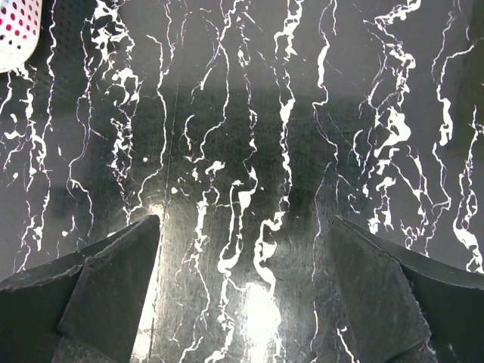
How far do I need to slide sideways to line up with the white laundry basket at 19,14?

Left: 225 mm.

